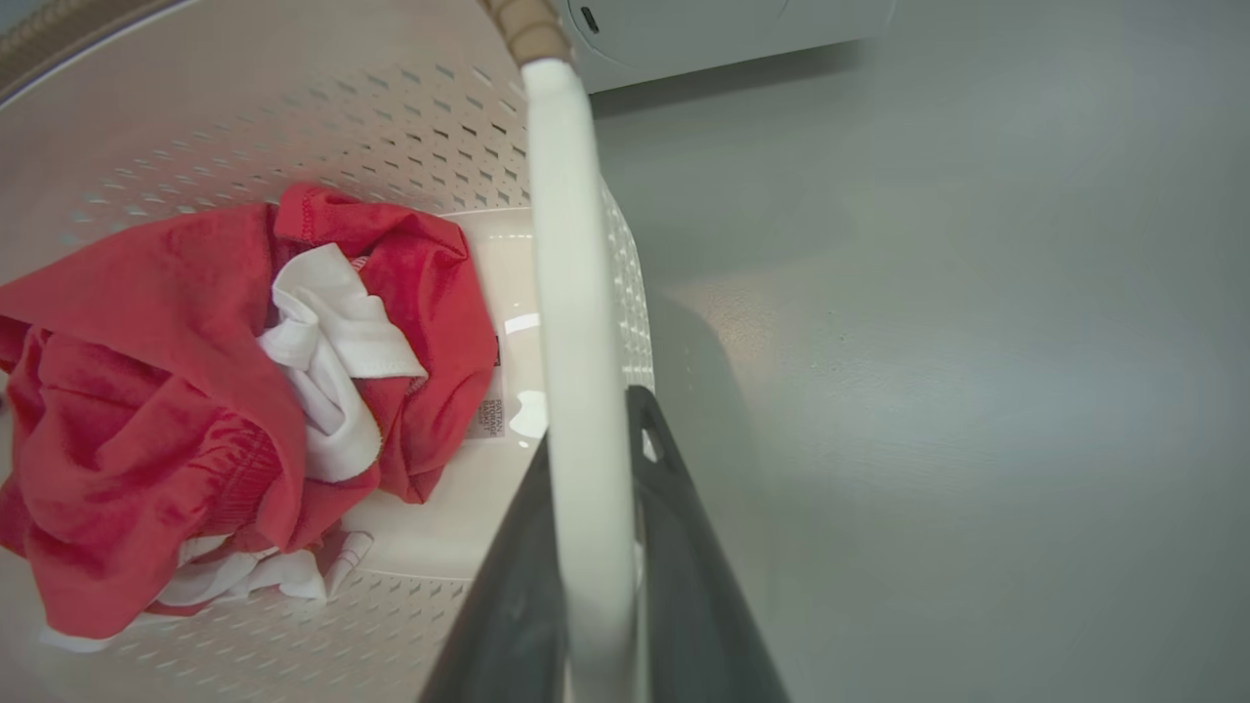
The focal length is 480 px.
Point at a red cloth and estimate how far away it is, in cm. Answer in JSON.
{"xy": [158, 416], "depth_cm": 16.7}
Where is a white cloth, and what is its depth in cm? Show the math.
Location: (332, 343)
Edge pixels: (306, 252), (376, 453)
Span in the image = sqrt((376 - 306)**2 + (453 - 252)**2) = 213 px
Physical span ~ 8.9 cm
Depth = focal length * physical span / span in the image = 480 * 8.9 / 213 = 20.1 cm
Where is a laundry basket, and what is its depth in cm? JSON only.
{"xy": [184, 105], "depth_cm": 16.1}
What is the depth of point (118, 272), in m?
0.174
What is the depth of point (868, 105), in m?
0.262
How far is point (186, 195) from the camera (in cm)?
21.1
